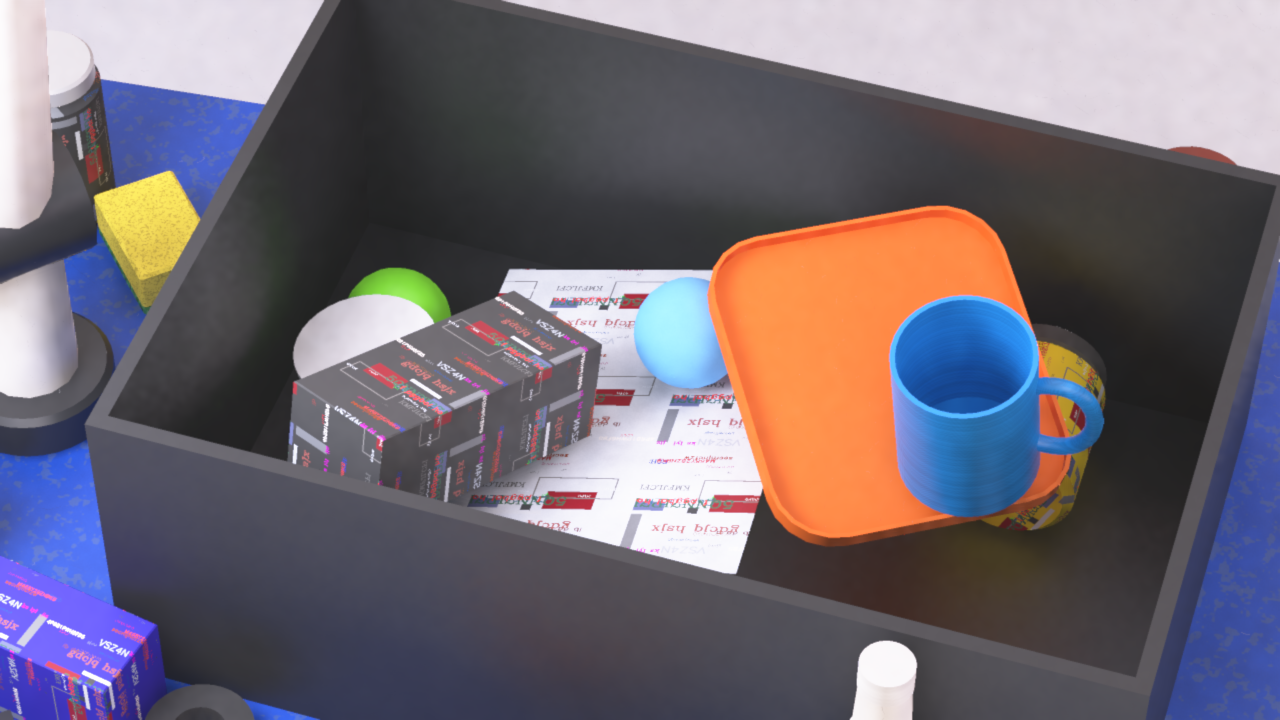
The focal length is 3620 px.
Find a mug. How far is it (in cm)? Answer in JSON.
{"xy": [968, 377], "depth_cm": 210.3}
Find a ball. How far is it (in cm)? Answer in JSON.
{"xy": [679, 335], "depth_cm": 213.9}
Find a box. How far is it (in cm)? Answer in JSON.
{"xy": [451, 401], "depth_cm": 205.2}
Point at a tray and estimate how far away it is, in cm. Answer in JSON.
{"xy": [832, 362], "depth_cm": 213.3}
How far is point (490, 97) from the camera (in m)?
2.286
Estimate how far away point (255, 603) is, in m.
2.072
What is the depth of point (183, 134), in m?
2.468
